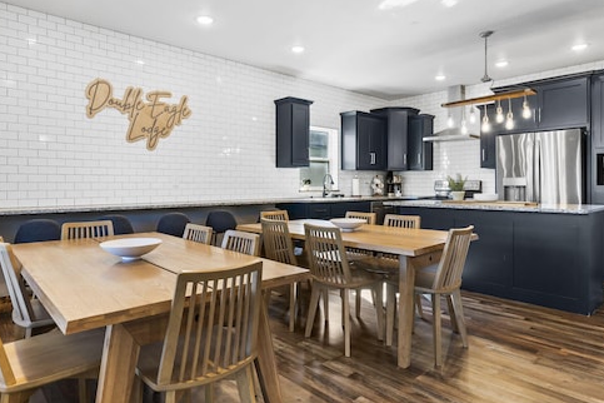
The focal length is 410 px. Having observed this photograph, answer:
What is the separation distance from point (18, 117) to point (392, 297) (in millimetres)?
3705

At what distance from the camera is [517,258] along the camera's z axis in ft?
13.7

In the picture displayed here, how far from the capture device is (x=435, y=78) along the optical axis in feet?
21.3

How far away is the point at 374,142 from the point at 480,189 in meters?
1.92

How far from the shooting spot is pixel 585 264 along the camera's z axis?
3.77 m

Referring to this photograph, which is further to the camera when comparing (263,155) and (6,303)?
(263,155)

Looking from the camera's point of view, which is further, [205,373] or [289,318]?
[289,318]

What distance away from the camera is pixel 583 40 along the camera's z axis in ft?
16.0

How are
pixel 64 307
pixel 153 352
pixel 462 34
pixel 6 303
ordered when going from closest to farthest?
pixel 64 307 < pixel 153 352 < pixel 6 303 < pixel 462 34

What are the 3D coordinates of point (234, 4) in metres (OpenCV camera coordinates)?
(-0.63, -1.83, 3.73)

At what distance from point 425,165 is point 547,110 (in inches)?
86.9

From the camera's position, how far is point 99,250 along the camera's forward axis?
254 centimetres

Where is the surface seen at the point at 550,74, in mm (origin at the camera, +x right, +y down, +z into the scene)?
(3688, -1894, 6238)

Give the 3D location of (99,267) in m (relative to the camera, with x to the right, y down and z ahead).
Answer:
(-1.03, 0.33, 2.07)

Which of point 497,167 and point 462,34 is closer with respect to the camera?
point 462,34

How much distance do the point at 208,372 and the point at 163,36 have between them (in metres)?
4.07

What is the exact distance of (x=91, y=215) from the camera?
403 cm

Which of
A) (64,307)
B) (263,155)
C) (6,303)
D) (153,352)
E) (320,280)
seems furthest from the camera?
(263,155)

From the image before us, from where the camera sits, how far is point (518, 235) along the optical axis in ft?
13.7

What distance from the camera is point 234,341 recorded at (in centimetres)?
171

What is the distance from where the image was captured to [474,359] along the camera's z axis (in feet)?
9.33

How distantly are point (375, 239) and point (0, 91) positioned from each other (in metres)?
3.61

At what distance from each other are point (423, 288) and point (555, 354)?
1.02 m
